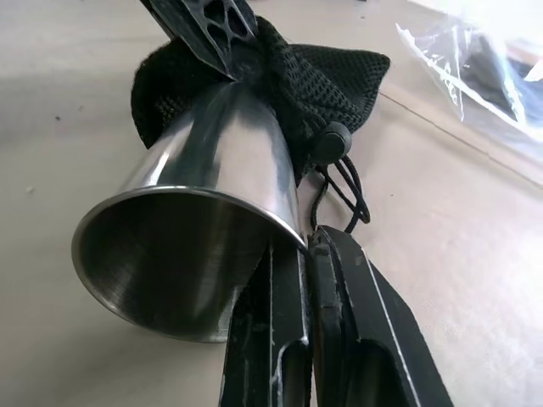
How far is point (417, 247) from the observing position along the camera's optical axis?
0.153m

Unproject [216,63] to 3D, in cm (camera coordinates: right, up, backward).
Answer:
(-1.8, 5.0, -11.8)

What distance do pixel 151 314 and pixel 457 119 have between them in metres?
0.229

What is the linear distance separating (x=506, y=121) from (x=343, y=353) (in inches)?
8.86

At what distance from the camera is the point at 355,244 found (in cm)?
7.9

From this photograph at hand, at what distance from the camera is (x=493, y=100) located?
222mm

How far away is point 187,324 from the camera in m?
0.095

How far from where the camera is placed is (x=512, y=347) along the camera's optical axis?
4.86 inches

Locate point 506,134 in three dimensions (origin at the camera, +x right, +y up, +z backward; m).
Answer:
(0.150, 0.044, -0.210)

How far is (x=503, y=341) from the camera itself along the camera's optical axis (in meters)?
0.125

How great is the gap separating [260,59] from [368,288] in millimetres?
92

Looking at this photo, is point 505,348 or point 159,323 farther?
point 505,348

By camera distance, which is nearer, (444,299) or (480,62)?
(444,299)

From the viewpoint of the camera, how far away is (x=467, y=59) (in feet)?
0.791

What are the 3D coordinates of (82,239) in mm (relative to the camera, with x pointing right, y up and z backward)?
(-40, -8, -71)

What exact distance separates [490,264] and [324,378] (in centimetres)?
12.7

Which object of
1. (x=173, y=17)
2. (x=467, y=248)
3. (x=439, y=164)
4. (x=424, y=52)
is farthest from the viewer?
(x=424, y=52)

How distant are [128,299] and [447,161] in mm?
195

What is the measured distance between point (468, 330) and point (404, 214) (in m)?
0.060

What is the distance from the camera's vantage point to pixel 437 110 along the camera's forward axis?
23.3 centimetres

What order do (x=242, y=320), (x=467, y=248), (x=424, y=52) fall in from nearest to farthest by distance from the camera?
(x=242, y=320) < (x=467, y=248) < (x=424, y=52)

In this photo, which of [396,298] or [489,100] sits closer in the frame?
[396,298]

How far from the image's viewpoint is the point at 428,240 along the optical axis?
15.7 cm
